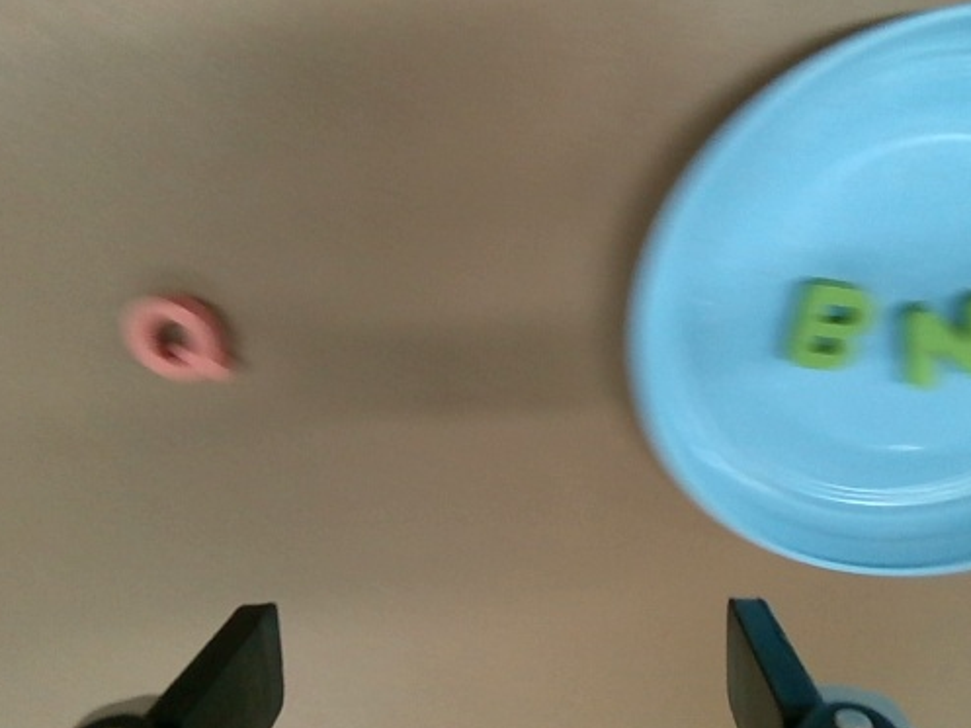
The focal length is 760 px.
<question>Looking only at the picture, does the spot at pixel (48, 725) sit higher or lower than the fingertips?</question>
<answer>Lower</answer>
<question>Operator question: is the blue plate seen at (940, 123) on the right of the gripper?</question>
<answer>Yes</answer>
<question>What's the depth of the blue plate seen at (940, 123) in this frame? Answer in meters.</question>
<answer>0.233 m</answer>
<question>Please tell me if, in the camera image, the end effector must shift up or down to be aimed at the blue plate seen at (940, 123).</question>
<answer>Up</answer>
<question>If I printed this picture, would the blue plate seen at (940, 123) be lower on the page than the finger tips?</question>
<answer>No</answer>
